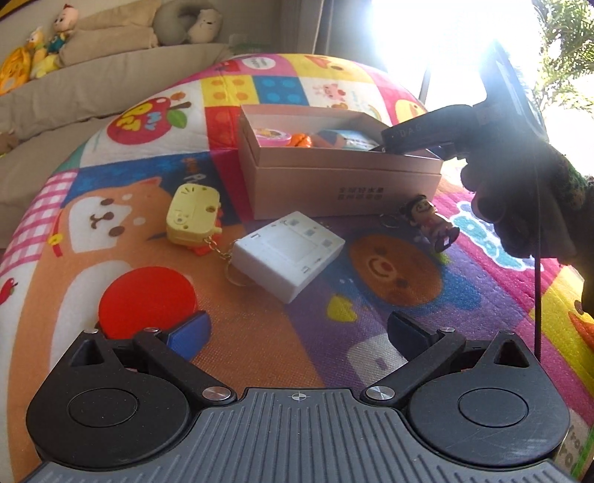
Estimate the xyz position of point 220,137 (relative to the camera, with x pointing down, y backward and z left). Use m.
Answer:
(-0.166, -0.393, 0.118)

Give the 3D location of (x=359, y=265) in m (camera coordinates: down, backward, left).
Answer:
(0.016, -0.218, -0.049)

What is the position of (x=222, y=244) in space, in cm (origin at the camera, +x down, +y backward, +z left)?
(-0.1, -21.9, 6.1)

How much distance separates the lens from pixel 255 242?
0.572 ft

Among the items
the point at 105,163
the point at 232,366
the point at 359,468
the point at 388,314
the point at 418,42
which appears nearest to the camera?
the point at 359,468

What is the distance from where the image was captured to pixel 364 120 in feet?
1.260

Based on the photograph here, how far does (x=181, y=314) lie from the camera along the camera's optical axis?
0.143 m

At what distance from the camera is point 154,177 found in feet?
0.985

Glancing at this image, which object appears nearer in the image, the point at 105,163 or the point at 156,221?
the point at 156,221

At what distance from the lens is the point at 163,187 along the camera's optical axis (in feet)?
0.932

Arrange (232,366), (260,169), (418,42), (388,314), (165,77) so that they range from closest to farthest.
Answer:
(232,366) → (388,314) → (260,169) → (165,77) → (418,42)

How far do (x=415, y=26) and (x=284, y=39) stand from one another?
7.246 ft

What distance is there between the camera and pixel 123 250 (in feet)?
0.649

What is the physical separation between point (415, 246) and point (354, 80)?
0.489 metres

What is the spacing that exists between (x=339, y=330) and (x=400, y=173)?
0.526 feet

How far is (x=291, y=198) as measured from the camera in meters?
0.240

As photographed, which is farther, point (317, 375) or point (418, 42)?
point (418, 42)

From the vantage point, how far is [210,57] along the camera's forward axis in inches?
35.95

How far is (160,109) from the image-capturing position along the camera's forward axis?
1.227ft

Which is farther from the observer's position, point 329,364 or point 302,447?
point 329,364

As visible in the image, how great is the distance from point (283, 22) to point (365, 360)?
1228mm

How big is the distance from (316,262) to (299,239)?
0.024m

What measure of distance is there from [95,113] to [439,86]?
9.268 feet
